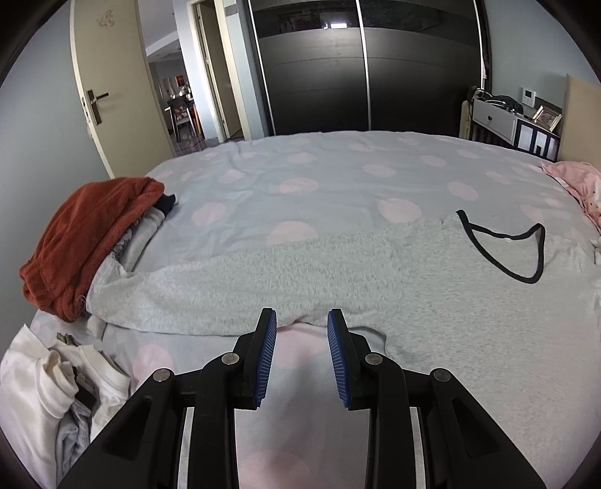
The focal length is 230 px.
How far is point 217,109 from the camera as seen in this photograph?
2373 millimetres

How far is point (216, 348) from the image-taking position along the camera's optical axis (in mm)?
210

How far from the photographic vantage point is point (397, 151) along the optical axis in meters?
0.522

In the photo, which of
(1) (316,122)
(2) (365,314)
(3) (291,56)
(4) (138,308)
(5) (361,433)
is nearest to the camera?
(5) (361,433)

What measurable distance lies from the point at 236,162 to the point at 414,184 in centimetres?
45.5

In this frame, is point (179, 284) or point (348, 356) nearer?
point (348, 356)

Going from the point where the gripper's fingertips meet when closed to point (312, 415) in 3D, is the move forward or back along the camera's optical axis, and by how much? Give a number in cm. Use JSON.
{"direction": "forward", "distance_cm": 2.3}

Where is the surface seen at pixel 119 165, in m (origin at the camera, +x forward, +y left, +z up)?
(1.053, 1.132, 0.540)

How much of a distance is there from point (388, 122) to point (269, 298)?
5.367 feet

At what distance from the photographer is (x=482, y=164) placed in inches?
17.49

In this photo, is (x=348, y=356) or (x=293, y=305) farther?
(x=293, y=305)

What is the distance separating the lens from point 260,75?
4.149 ft

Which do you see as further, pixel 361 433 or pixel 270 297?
pixel 270 297

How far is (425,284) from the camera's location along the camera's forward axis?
0.228 metres

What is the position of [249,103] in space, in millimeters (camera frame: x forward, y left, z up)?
(1358, 340, 1036)

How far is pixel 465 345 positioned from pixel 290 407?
0.175 metres

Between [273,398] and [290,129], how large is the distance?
173.1 centimetres

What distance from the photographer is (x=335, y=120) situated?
144.7 cm

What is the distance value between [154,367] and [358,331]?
226 mm

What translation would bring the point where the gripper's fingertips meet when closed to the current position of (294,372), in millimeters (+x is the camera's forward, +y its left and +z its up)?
(55, 2, -74)

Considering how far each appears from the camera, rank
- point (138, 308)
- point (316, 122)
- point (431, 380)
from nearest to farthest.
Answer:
point (431, 380) → point (138, 308) → point (316, 122)

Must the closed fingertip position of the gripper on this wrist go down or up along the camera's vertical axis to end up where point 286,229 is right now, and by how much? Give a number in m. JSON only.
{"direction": "up", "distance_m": 0.065}

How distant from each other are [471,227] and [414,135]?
0.503 m

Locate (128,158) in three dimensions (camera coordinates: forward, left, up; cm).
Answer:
(113.2, 112.7, 61.0)

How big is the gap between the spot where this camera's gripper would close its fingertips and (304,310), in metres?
0.100

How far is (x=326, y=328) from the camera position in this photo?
0.699 ft

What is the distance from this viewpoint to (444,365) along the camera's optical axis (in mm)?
158
